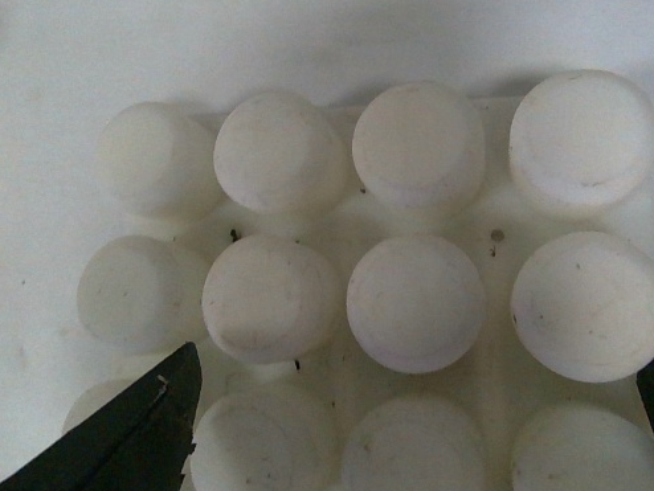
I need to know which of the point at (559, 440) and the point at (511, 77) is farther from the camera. the point at (511, 77)
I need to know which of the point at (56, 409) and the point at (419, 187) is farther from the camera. the point at (56, 409)
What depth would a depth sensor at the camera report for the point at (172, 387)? 9.0 centimetres
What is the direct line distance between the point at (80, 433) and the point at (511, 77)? 11.0 centimetres
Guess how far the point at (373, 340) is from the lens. 9.4 centimetres
